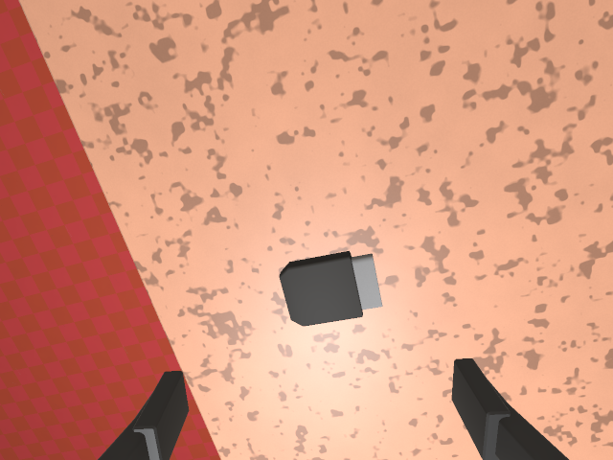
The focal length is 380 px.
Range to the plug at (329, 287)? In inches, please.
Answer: 8.2in.
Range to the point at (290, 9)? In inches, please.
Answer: 7.0in.
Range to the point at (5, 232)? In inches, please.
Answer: 38.2in.
